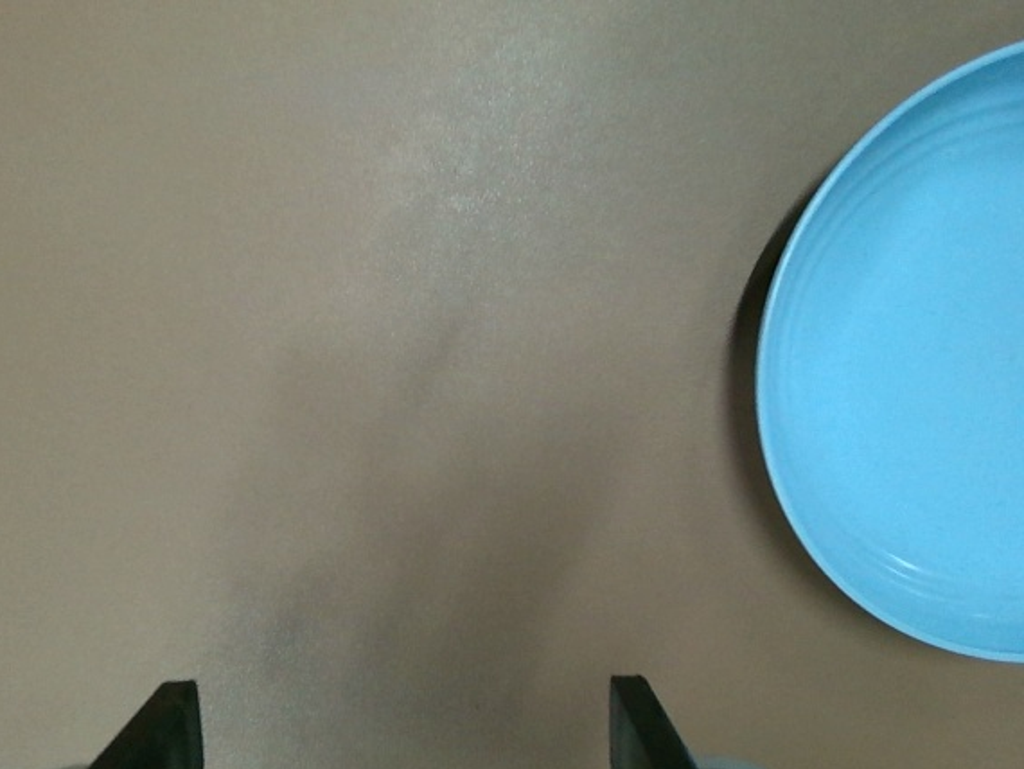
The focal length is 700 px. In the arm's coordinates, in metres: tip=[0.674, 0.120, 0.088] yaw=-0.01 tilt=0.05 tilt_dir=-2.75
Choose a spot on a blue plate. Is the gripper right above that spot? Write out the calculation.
Blue plate: pixel (899, 414)
Spot straight below the gripper: (431, 564)
Error right in the image ≈ 0.164 m
Error up in the image ≈ 0.055 m
Image right, in the arm's axes = (cos(yaw), sin(yaw)) = (cos(-0.01), sin(-0.01)) = (1.000, -0.010)
Image up, in the arm's axes = (-sin(yaw), cos(yaw)) = (0.010, 1.000)
Move = error right × image right + error up × image up = 0.164 × (1.000, -0.010) + 0.055 × (0.010, 1.000) = (0.165, 0.053) m
Goal = tip + move = (0.674, 0.120) + (0.165, 0.053) = (0.839, 0.173) m
Distance to move = √(0.165² + 0.053²) = 0.173 m
Lined up (within 0.02 m)? 0.173 ≥ 0.02, so no
